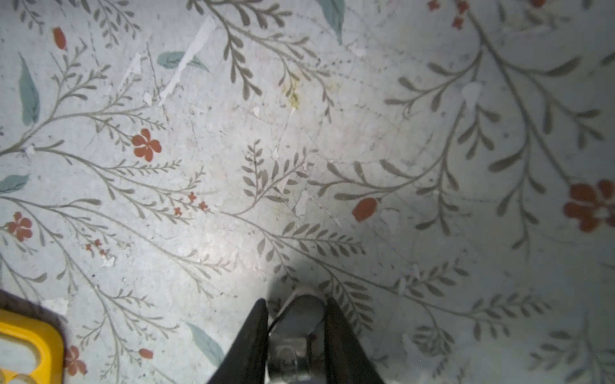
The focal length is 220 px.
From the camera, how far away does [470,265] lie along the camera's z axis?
0.280 ft

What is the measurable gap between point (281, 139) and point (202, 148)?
36mm

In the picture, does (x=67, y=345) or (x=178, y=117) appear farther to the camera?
(x=67, y=345)

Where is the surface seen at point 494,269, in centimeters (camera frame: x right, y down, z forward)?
(7.7, 3.0, 8.4)

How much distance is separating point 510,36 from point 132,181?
0.536ft

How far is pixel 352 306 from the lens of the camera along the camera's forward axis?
0.094 metres

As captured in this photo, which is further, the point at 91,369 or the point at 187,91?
the point at 91,369

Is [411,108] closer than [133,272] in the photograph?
Yes

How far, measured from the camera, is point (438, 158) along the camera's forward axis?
8.3 cm

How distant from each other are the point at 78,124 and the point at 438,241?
170 millimetres

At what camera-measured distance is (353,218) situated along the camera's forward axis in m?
0.090

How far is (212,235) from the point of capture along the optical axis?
10.0 centimetres

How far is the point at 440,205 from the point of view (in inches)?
3.34

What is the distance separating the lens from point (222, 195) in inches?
3.82

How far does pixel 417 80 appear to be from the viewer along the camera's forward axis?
8.2cm

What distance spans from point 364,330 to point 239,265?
6.2 centimetres

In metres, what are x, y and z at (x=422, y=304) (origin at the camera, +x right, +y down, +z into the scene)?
(0.052, 0.046, 0.089)

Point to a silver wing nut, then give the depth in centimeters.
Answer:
[299,332], 8.2 centimeters
